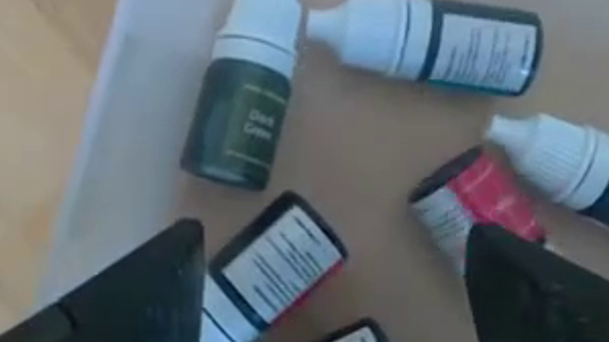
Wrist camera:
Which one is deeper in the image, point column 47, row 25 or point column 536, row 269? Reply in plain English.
Point column 47, row 25 is further.
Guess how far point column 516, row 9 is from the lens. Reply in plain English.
Roughly 142 mm.
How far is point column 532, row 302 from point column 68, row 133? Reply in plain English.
Just about 104 mm.
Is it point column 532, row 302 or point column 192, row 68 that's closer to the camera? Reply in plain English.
Going with point column 532, row 302.
